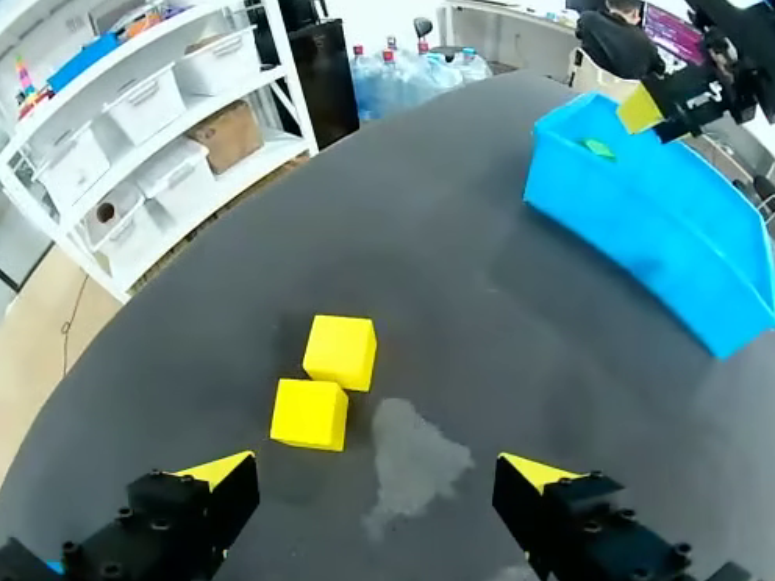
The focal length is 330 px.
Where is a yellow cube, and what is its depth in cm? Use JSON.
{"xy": [339, 353], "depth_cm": 16.1}
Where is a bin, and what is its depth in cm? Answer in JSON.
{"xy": [632, 191], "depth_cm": 14.6}
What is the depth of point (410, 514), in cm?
15.0
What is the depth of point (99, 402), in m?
0.20
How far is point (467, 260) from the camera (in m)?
0.21
